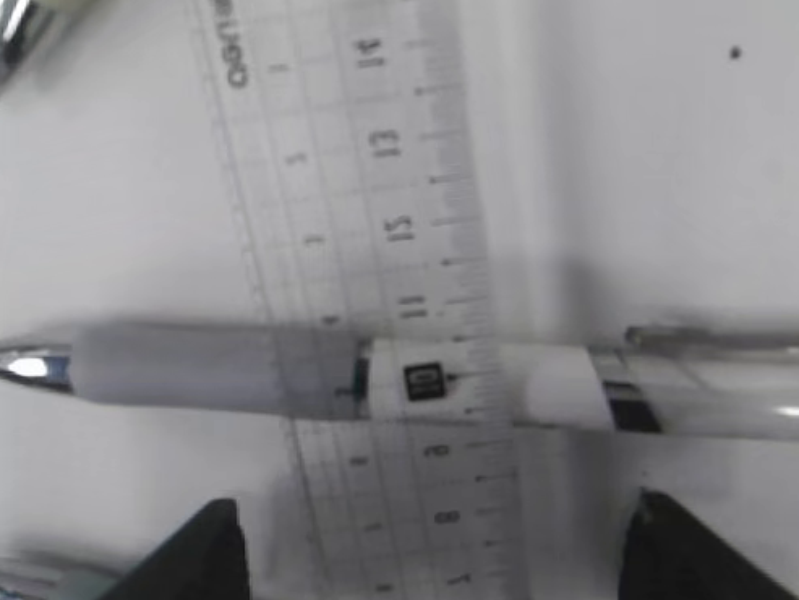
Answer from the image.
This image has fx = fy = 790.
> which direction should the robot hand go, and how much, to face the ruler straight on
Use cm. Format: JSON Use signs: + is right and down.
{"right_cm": -1.2, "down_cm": -6.1}
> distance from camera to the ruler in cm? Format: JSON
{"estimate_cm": 10.1}
